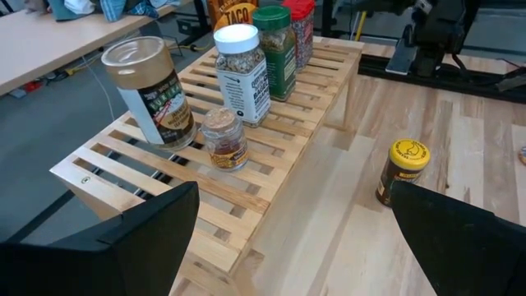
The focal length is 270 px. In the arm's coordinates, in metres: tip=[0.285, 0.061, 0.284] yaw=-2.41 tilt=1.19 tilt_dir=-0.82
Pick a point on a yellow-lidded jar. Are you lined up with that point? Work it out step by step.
Yellow-lidded jar: pixel (409, 154)
Where the gripper would land if lowered vertically: below the picture
Gap right in the picture ≈ 0.172 m
Gap up in the picture ≈ 0.191 m
Picture right, in the arm's axes = (cos(yaw), sin(yaw)) = (cos(-2.41), sin(-2.41)) = (-0.744, -0.668)
Picture up, in the arm's axes = (-sin(yaw), cos(yaw)) = (0.668, -0.744)
Move = gap right × picture right + gap up × picture up = 0.172 × (-0.744, -0.668) + 0.191 × (0.668, -0.744) = (0.000, -0.257) m
Goal = tip + move = (0.285, 0.061) + (0.000, -0.257) = (0.285, -0.196) m
Distance to move = √(0.000² + (-0.257)²) = 0.257 m
Lined up (within 0.02 m)? 0.257 ≥ 0.02, so no
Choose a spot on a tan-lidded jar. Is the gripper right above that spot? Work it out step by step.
Tan-lidded jar: pixel (137, 58)
Where the gripper would land if lowered vertically: below the picture
Gap right in the picture ≈ -0.124 m
Gap up in the picture ≈ 0.163 m
Picture right, in the arm's axes = (cos(yaw), sin(yaw)) = (cos(-2.41), sin(-2.41)) = (-0.744, -0.668)
Picture up, in the arm's axes = (-sin(yaw), cos(yaw)) = (0.668, -0.744)
Move = gap right × picture right + gap up × picture up = -0.124 × (-0.744, -0.668) + 0.163 × (0.668, -0.744) = (0.201, -0.038) m
Goal = tip + move = (0.285, 0.061) + (0.201, -0.038) = (0.486, 0.023) m
Distance to move = √(0.201² + (-0.038)²) = 0.205 m
Lined up (within 0.02 m)? 0.205 ≥ 0.02, so no
